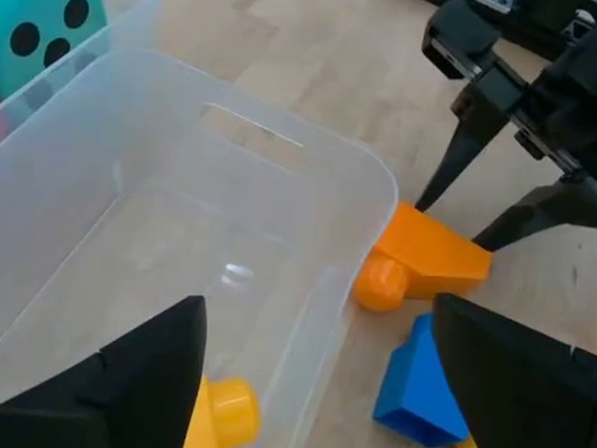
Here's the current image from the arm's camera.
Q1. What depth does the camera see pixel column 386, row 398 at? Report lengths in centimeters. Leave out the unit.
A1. 20.7

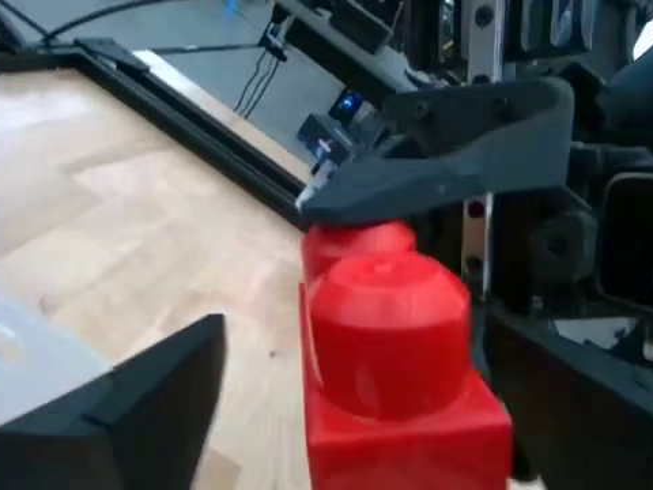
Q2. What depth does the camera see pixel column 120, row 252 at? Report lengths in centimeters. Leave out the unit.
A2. 31.2

